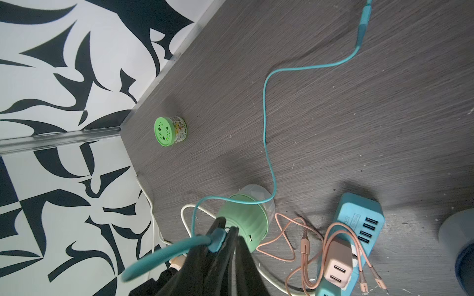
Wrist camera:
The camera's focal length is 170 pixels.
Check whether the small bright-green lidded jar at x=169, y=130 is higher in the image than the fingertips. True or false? true
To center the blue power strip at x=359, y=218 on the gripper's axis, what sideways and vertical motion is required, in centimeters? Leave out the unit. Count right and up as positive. (18.4, -9.9)
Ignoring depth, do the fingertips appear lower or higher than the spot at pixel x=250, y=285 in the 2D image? higher
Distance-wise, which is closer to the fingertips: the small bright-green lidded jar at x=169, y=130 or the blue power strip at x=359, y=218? blue power strip
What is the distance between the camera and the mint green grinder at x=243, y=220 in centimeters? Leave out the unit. 25.5
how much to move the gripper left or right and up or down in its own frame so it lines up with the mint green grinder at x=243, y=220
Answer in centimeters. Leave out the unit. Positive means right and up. (2.2, -11.7)
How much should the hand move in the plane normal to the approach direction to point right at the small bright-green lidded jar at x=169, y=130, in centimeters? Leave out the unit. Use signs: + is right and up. (-14.3, -5.1)
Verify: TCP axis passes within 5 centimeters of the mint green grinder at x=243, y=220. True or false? false
